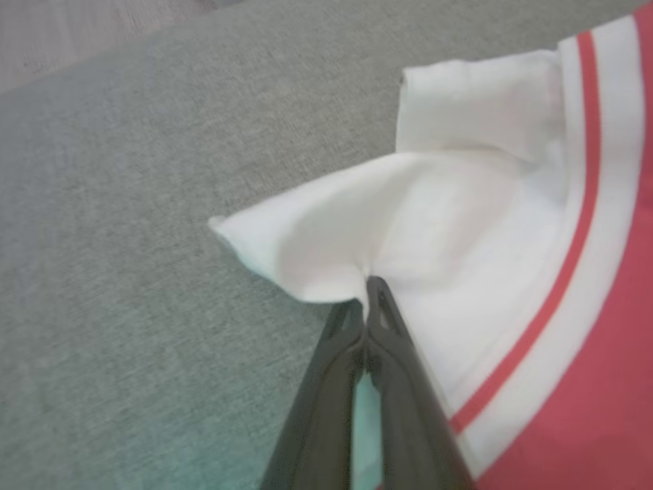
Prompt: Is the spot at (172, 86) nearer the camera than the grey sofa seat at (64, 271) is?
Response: no

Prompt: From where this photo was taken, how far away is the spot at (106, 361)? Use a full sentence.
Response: The camera's distance to the spot at (106, 361) comes out to 107 millimetres.

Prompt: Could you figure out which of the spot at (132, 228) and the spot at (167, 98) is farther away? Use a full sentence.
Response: Of the spot at (132, 228) and the spot at (167, 98), the one sitting further away is the spot at (167, 98).

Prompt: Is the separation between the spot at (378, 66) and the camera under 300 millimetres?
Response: yes

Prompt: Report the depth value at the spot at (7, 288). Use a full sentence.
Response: Measured from the camera, the spot at (7, 288) is 121 millimetres away.

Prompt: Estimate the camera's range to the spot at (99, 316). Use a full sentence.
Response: The scene depth at the spot at (99, 316) is 113 millimetres.

